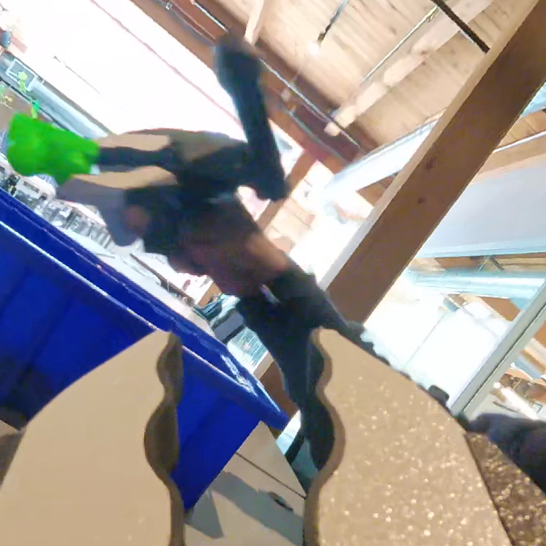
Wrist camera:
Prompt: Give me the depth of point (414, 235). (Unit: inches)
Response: 73 inches.

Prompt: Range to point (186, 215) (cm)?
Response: 46 centimetres.

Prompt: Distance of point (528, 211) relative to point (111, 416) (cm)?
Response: 439 centimetres.

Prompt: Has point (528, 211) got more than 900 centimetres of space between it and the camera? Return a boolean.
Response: False

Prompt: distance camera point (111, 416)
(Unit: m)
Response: 0.09 metres.

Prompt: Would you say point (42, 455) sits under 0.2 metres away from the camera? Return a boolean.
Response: True

